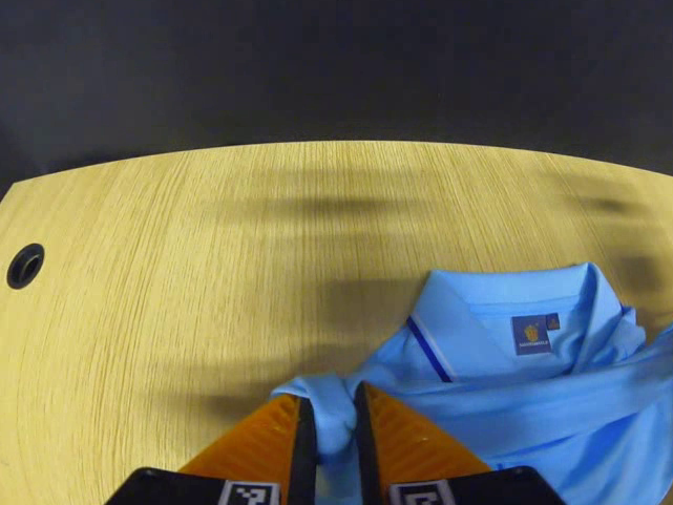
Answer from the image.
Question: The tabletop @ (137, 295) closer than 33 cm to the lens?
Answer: Yes.

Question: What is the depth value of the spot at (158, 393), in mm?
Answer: The depth is 188 mm.

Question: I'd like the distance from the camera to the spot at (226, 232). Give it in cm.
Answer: It's roughly 27.4 cm from the lens.

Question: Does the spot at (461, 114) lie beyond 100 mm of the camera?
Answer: Yes.

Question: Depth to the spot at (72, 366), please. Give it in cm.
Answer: Close to 19.3 cm.

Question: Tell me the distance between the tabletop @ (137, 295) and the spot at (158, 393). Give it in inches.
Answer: I'd say 3.7 in.

